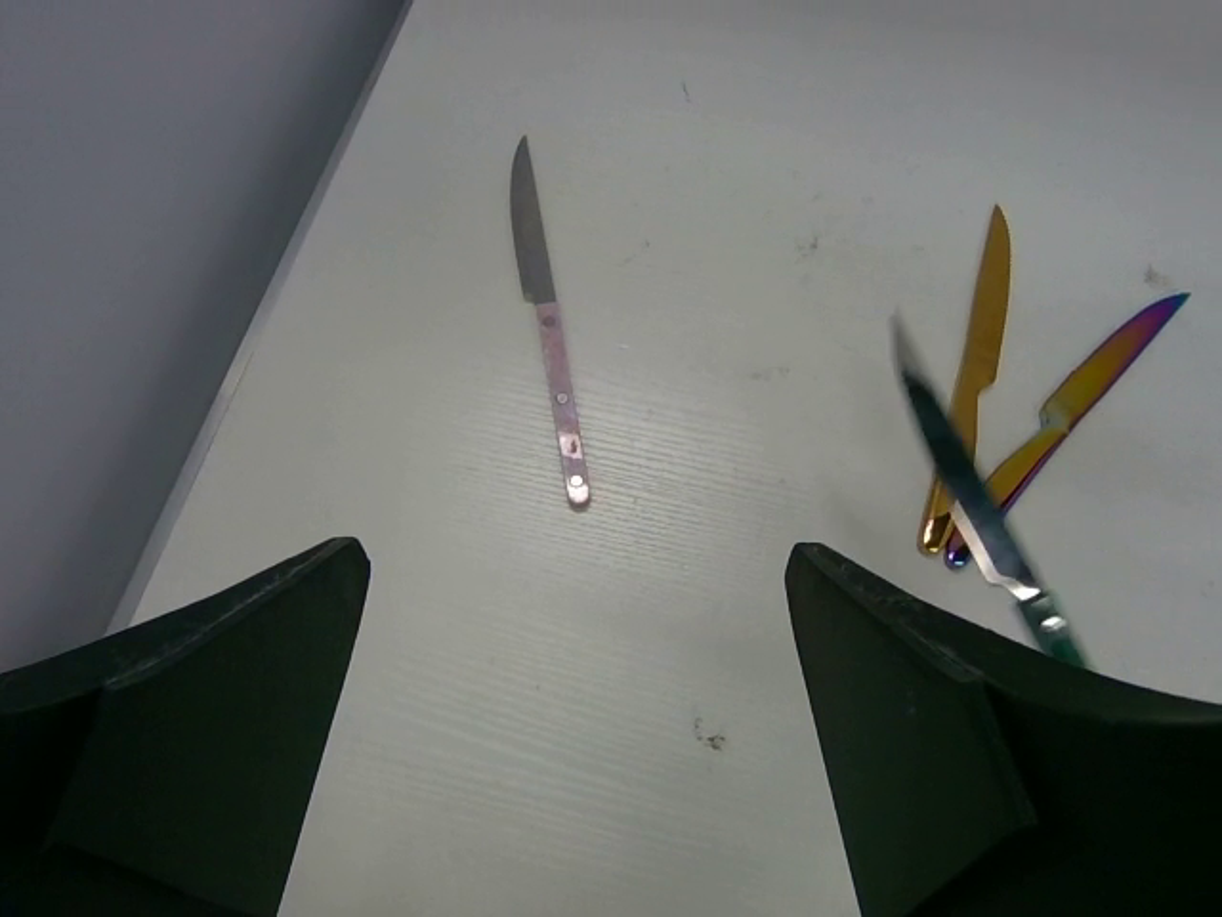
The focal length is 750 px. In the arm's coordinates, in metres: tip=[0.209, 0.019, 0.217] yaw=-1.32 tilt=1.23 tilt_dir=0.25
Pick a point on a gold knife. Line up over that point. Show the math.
Gold knife: pixel (990, 300)
Where the gripper would land: (596, 664)
Error right in the image ≈ 0.215 m
Error up in the image ≈ 0.194 m
Image right, in the arm's axes = (cos(yaw), sin(yaw)) = (cos(-1.32), sin(-1.32)) = (0.248, -0.969)
Image up, in the arm's axes = (-sin(yaw), cos(yaw)) = (0.969, 0.248)
Move = error right · image right + error up · image up = 0.215 · (0.248, -0.969) + 0.194 · (0.969, 0.248) = (0.241, -0.160) m
Target = tip + move = (0.209, 0.019) + (0.241, -0.160) = (0.450, -0.141) m
Length of the move = √(0.241² + (-0.160)²) = 0.289 m
Lined up already (within 0.02 m)? 0.289 ≥ 0.02, so no
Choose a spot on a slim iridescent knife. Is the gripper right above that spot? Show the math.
Slim iridescent knife: pixel (1096, 373)
Where the gripper would land: (596, 664)
Error right in the image ≈ 0.264 m
Error up in the image ≈ 0.149 m
Image right, in the arm's axes = (cos(yaw), sin(yaw)) = (cos(-1.32), sin(-1.32)) = (0.248, -0.969)
Image up, in the arm's axes = (-sin(yaw), cos(yaw)) = (0.969, 0.248)
Move = error right · image right + error up · image up = 0.264 · (0.248, -0.969) + 0.149 · (0.969, 0.248) = (0.210, -0.219) m
Target = tip + move = (0.209, 0.019) + (0.210, -0.219) = (0.419, -0.200) m
Length of the move = √(0.210² + (-0.219)²) = 0.303 m
Lined up (within 0.02 m)? 0.303 ≥ 0.02, so no
